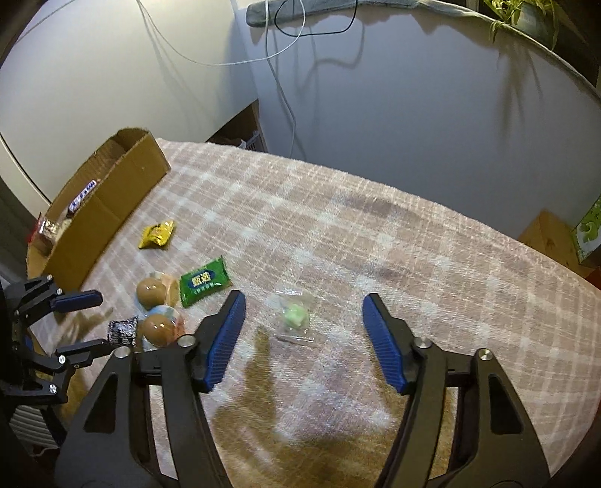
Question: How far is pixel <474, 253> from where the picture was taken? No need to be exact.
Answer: 0.14 meters

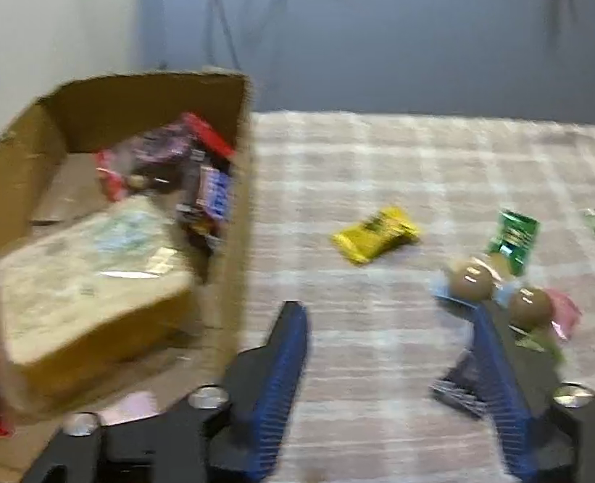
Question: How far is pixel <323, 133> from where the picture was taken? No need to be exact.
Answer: 0.33 meters

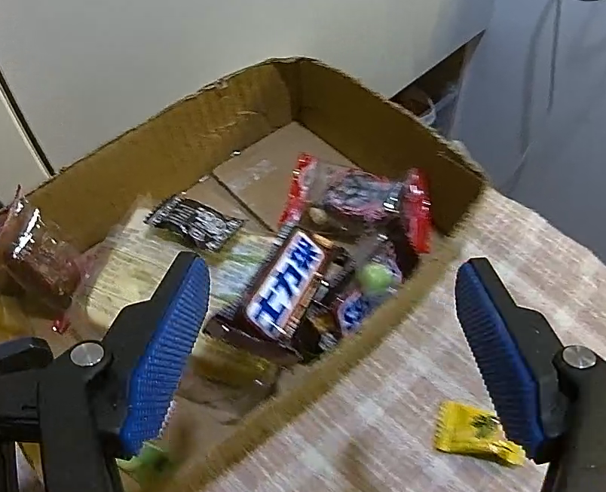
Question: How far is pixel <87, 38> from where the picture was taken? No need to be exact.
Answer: 0.24 meters

